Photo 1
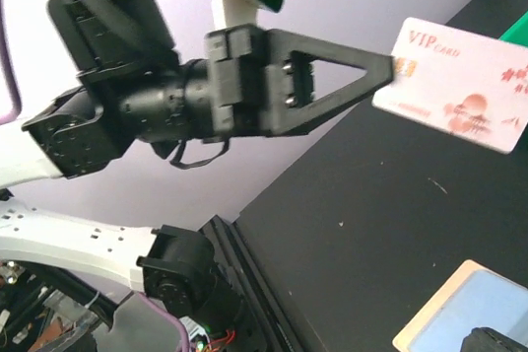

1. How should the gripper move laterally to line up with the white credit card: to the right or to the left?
right
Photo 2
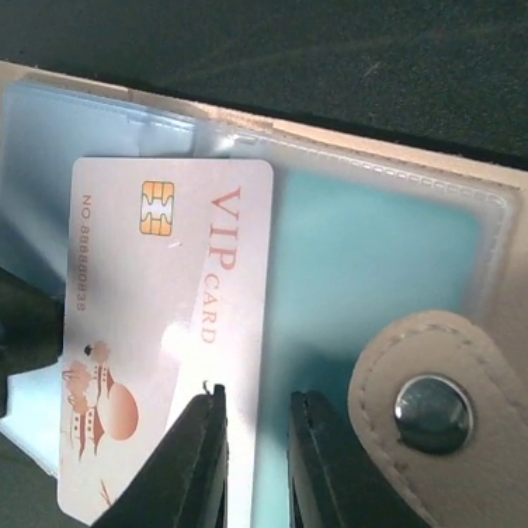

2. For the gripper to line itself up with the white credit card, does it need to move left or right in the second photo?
left
